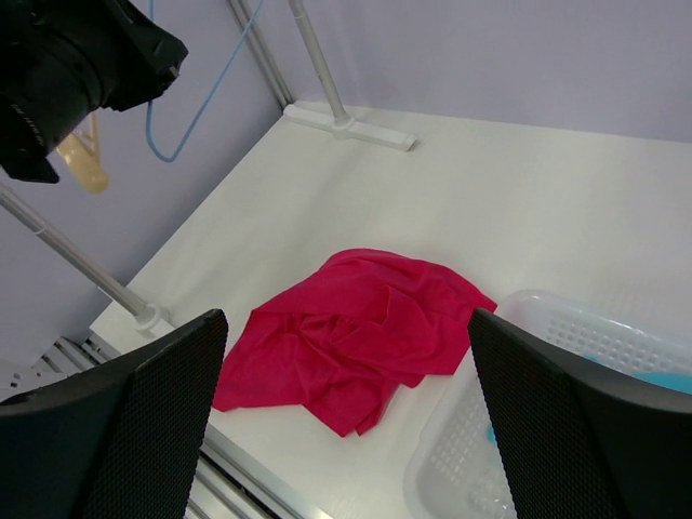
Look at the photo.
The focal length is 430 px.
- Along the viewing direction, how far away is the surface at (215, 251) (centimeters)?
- Approx. 82.2cm.
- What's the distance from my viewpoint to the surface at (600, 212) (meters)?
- Approx. 0.609m.
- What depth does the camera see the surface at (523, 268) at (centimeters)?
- Approx. 59.6cm.
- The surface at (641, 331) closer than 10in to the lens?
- No.
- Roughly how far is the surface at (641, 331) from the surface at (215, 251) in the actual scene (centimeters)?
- Approx. 69.1cm.
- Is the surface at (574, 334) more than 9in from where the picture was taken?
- Yes.
